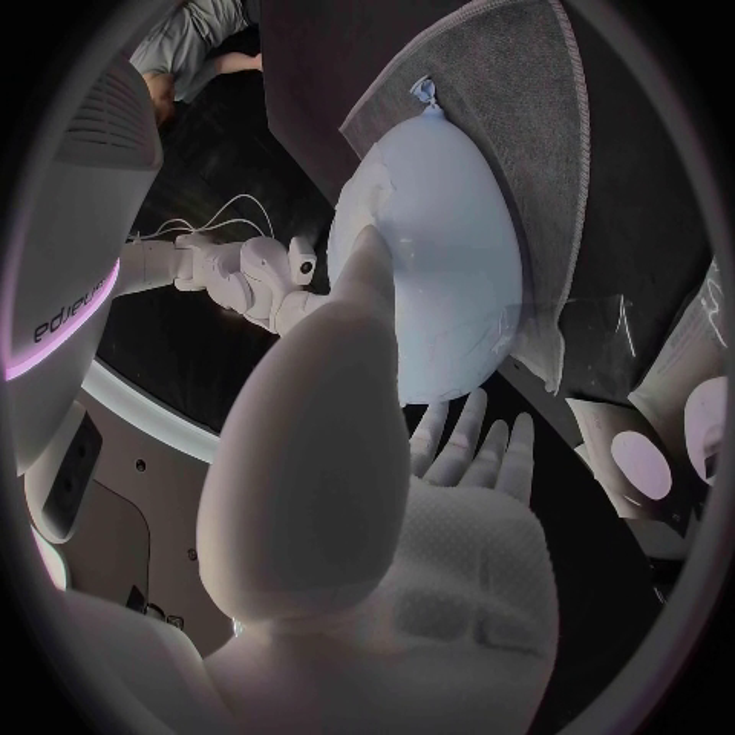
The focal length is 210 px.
How far is the spot at pixel (186, 363) from the spot at pixel (224, 414) in centimeters? No need to be exact. Tell me briefly.

They're about 43cm apart.

depth check: the spot at pixel (515, 372) vs the spot at pixel (186, 363), which is farther
Tell me briefly.

The farther one is the spot at pixel (186, 363).

Need to know if the spot at pixel (224, 414) is further from the camera than the spot at pixel (236, 339).

Yes.

The spot at pixel (195, 323) and the spot at pixel (542, 262): which one is nearer to the camera? Tell me briefly.

The spot at pixel (542, 262), I think.

Tell me the distance from the viewpoint to the spot at pixel (227, 348). I need it in centimeters. No need to be exact. Tell me briefly.

I'd say 110cm.

How far would I have to move to get from the spot at pixel (542, 262) to the spot at pixel (227, 348) in a straight line in centimeters? No need to be exact. Tell me briefly.

About 140cm apart.

Roughly how far is the spot at pixel (236, 339) from the spot at pixel (195, 323) in the actual scene in centimeters? No need to be exact. Tell me briefly.

I'd say 27cm.

